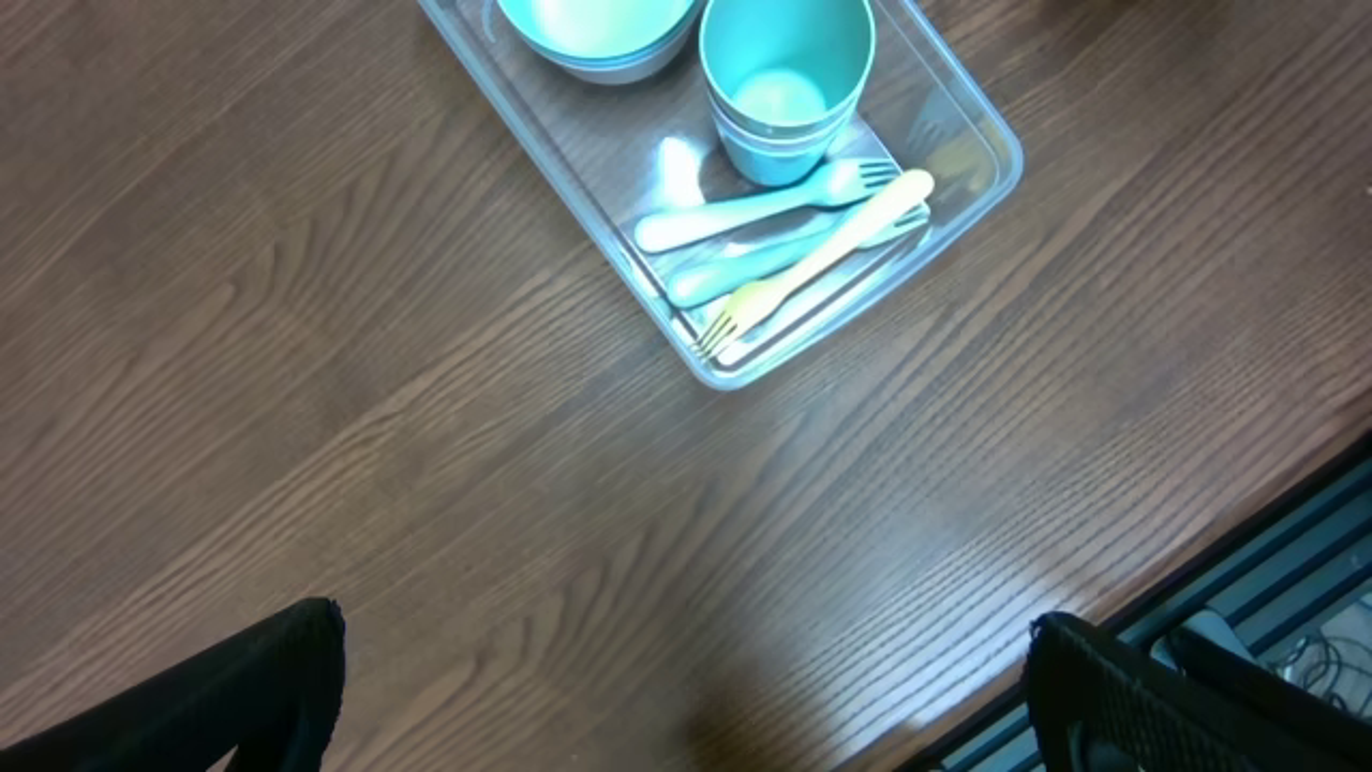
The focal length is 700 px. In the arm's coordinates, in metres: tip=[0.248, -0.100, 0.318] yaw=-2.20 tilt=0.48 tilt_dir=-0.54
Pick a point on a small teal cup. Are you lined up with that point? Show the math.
Small teal cup: at (787, 50)
Going straight down, the gripper lands at: (711, 454)
Offset right in the picture ≈ 0.038 m
Offset up in the picture ≈ 0.213 m
Picture right, in the arm's axes = (cos(yaw), sin(yaw)) = (cos(-2.20), sin(-2.20)) = (-0.589, -0.808)
Picture up, in the arm's axes = (-sin(yaw), cos(yaw)) = (0.808, -0.589)
Move = offset right × picture right + offset up × picture up = 0.038 × (-0.589, -0.808) + 0.213 × (0.808, -0.589) = (0.150, -0.156) m
Goal = tip + move = (0.248, -0.100) + (0.150, -0.156) = (0.398, -0.256) m
Length of the move = √(0.150² + (-0.156)²) = 0.216 m
Lined up (within 0.02 m)? 0.216 ≥ 0.02, so no
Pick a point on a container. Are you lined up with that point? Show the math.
Container: at (622, 142)
Going straight down, the gripper lands at: (711, 454)
Offset right in the picture ≈ -0.057 m
Offset up in the picture ≈ 0.190 m
Picture right, in the arm's axes = (cos(yaw), sin(yaw)) = (cos(-2.20), sin(-2.20)) = (-0.589, -0.808)
Picture up, in the arm's axes = (-sin(yaw), cos(yaw)) = (0.808, -0.589)
Move = offset right × picture right + offset up × picture up = -0.057 × (-0.589, -0.808) + 0.190 × (0.808, -0.589) = (0.187, -0.066) m
Goal = tip + move = (0.248, -0.100) + (0.187, -0.066) = (0.435, -0.166) m
Length of the move = √(0.187² + (-0.066)²) = 0.198 m
Lined up (within 0.02 m)? 0.198 ≥ 0.02, so no
